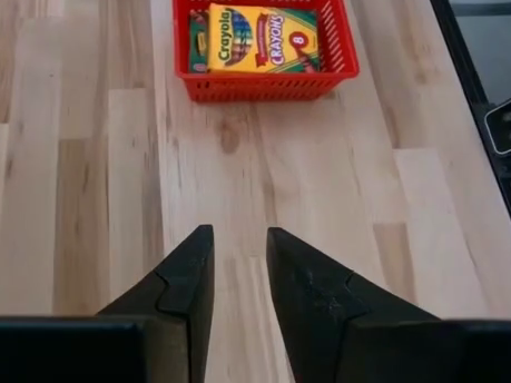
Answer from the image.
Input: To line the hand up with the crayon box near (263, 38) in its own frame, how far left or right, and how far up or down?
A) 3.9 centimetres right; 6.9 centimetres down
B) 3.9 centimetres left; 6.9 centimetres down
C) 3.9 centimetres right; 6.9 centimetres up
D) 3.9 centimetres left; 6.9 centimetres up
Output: C)
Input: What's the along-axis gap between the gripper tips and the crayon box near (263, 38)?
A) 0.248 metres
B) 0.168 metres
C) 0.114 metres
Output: A)
